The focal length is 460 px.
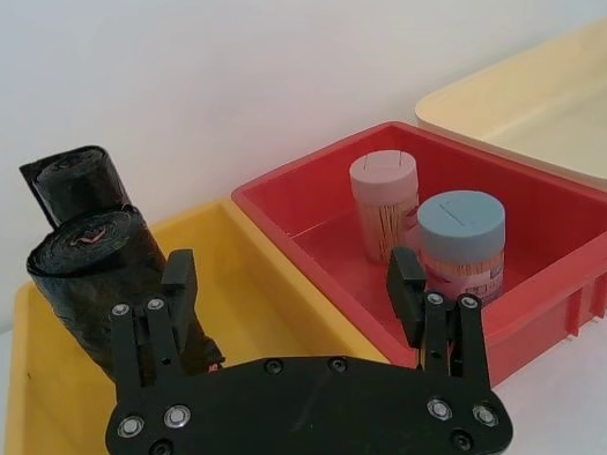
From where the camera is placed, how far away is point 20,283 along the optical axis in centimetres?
41.8

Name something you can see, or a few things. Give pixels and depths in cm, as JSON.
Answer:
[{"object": "yellow plastic bin", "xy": [45, 426], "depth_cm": 25.1}, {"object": "slimmer black roll", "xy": [74, 180], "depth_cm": 24.6}]

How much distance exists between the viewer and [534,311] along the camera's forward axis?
223 millimetres

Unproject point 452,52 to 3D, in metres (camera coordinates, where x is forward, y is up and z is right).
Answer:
(0.551, 0.211, 0.179)

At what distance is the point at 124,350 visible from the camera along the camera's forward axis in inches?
5.25

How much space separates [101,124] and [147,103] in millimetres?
45

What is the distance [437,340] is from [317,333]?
13.7 cm

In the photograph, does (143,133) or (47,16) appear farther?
(143,133)

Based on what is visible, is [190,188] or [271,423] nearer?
[271,423]

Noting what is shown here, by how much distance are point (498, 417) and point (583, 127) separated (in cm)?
48.8

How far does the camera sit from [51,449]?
0.244 m

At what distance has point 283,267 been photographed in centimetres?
29.4

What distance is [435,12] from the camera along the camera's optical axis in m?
0.516

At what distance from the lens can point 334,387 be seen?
10.8 cm

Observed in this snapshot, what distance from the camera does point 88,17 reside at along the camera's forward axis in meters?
0.360

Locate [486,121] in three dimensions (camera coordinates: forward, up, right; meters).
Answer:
(0.504, 0.116, 0.200)

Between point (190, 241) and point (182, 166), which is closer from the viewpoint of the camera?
point (190, 241)

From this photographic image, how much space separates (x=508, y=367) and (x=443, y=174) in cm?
18.0
